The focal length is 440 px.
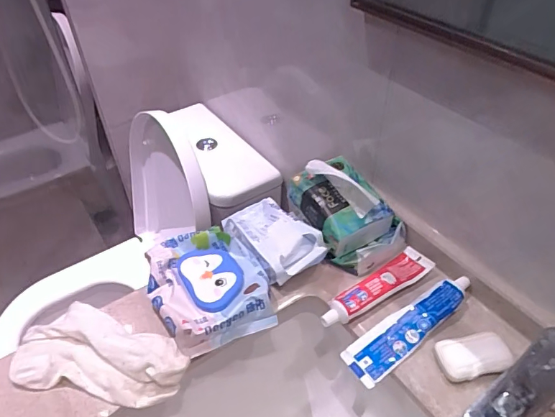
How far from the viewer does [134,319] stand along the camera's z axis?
0.570 metres

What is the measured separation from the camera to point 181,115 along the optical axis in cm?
116.7

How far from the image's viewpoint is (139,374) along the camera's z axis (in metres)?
0.494

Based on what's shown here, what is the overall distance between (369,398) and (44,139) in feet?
5.786

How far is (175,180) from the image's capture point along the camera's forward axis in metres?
1.182

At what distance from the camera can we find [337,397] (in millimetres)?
643

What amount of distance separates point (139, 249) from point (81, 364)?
0.830m

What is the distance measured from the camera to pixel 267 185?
93.7 cm

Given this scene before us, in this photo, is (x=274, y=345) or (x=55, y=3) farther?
(x=55, y=3)

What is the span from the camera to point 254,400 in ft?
1.990

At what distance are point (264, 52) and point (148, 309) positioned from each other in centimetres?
93.7

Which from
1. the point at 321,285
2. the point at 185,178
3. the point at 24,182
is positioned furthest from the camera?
the point at 24,182

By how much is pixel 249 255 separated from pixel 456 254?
0.281 metres

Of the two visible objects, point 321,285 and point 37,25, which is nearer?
point 321,285

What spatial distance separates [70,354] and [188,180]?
669 millimetres

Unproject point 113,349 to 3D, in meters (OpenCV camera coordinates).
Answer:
(-0.192, 0.164, 0.510)

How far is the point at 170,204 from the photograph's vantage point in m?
1.254

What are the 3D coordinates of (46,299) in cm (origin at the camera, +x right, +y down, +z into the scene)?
(-64.8, 25.5, 122.5)

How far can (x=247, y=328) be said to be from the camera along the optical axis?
52.6 cm

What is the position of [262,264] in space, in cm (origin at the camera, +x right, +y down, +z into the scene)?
(-2.1, 7.5, 59.2)

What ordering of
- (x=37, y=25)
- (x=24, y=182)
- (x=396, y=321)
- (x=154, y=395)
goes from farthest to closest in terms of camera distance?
(x=24, y=182)
(x=37, y=25)
(x=396, y=321)
(x=154, y=395)

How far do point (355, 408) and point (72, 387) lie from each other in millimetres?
382

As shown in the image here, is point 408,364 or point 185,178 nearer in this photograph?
point 408,364
